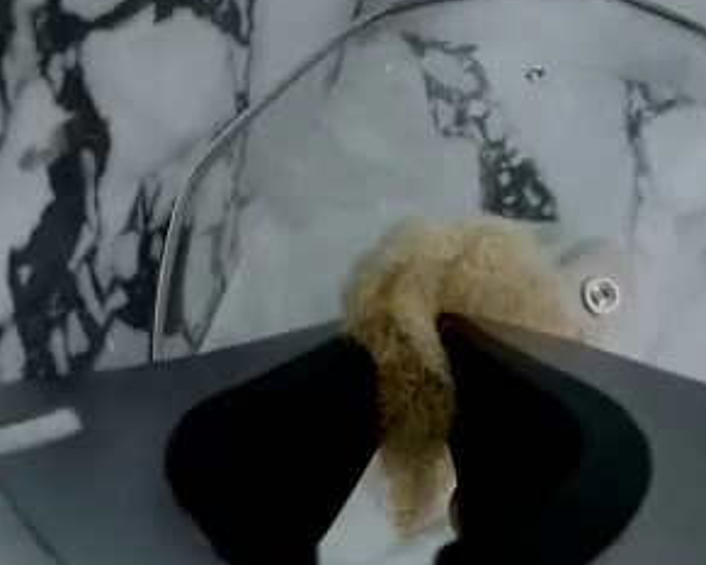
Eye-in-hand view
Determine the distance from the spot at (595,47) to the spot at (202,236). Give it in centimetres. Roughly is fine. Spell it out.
Twenty-four centimetres
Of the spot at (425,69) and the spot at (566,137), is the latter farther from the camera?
No
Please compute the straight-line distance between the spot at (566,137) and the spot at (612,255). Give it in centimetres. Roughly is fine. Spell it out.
Seven centimetres
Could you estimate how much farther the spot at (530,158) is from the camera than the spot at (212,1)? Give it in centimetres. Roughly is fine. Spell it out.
Seven centimetres
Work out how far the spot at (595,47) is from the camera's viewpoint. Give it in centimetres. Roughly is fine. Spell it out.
Sixteen centimetres
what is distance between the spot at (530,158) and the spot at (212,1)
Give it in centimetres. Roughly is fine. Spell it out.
Seventeen centimetres
